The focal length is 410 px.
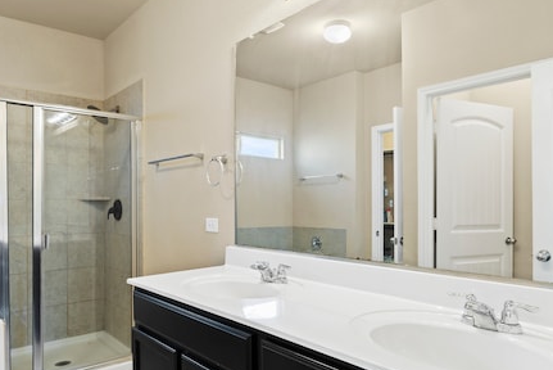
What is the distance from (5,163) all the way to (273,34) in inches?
77.1

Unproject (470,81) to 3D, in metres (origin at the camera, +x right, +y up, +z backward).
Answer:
(0.63, 0.33, -1.34)

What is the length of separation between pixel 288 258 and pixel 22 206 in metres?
1.96

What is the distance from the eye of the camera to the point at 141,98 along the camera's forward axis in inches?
127

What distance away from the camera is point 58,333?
9.66ft

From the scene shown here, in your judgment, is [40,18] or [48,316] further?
[40,18]

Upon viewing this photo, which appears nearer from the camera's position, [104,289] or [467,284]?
[467,284]

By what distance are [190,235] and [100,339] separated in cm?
136

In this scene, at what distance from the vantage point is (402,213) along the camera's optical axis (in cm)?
152

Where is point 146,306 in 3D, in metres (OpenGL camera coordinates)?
(-0.56, -0.52, -1.73)

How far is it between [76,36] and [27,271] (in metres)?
2.16

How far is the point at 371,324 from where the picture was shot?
1158 millimetres

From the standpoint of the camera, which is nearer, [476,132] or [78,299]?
[476,132]

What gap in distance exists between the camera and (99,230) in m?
3.16

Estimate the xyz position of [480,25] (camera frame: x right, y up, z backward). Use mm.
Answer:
(645, 504, -1313)

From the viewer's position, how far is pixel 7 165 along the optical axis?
265 centimetres

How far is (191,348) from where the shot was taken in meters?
1.45

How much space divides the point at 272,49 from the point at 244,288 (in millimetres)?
1195

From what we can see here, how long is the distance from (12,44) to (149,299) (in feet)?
9.36

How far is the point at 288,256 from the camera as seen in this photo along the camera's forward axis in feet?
6.23

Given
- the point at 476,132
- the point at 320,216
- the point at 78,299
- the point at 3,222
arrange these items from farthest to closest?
1. the point at 78,299
2. the point at 3,222
3. the point at 320,216
4. the point at 476,132

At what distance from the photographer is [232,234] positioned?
89.3 inches

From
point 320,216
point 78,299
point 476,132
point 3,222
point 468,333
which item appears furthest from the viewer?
point 78,299
